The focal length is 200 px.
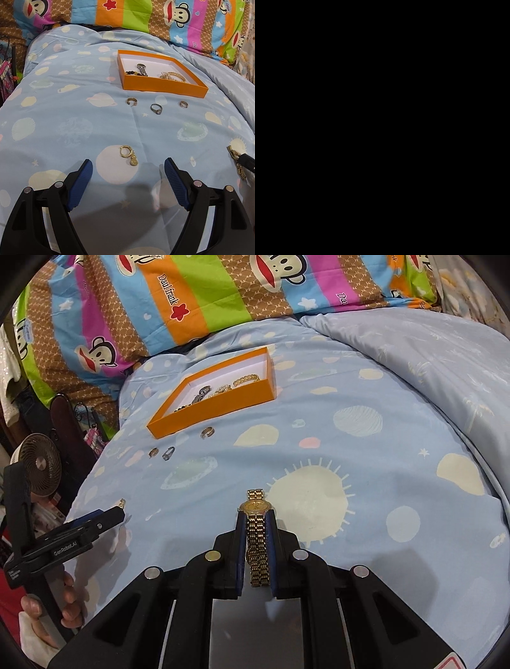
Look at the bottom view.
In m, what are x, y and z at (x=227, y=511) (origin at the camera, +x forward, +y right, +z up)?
(0.152, -0.022, -0.033)

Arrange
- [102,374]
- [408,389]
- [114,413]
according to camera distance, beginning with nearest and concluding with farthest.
[408,389] < [102,374] < [114,413]

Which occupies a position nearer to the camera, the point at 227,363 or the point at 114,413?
the point at 227,363

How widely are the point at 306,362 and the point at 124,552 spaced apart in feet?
1.252

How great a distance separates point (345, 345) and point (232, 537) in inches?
15.23

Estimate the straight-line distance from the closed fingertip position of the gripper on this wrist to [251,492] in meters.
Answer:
0.023

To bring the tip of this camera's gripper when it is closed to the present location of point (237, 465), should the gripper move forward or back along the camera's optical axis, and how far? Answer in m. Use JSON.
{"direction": "forward", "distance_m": 0.055}

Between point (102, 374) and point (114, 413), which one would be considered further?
point (114, 413)

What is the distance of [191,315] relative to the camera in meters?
0.498

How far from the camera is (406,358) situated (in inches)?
6.47

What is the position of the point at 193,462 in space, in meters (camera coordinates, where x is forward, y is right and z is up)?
(0.214, -0.071, 0.008)

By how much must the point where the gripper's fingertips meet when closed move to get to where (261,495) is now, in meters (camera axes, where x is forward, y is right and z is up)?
(0.008, 0.002, 0.018)

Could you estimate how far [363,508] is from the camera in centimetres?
11.4

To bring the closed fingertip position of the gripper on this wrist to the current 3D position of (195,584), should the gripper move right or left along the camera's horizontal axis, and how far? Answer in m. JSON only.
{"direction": "left", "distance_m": 0.023}

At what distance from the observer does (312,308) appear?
491 millimetres

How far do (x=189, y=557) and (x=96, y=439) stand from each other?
2.290ft

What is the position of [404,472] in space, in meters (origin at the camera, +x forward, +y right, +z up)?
(0.116, 0.109, -0.002)

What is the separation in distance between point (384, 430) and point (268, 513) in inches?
5.05

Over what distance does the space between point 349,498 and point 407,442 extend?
0.078 meters

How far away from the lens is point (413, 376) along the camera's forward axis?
15.5 centimetres

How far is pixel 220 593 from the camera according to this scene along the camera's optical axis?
6.5 centimetres

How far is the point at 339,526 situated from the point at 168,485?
0.579ft

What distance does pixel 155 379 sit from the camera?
24.60 inches

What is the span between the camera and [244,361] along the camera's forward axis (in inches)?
15.22

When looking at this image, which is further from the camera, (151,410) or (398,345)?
(151,410)

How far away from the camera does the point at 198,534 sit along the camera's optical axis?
14.7cm

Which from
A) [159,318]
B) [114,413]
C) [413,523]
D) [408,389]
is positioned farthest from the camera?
[114,413]
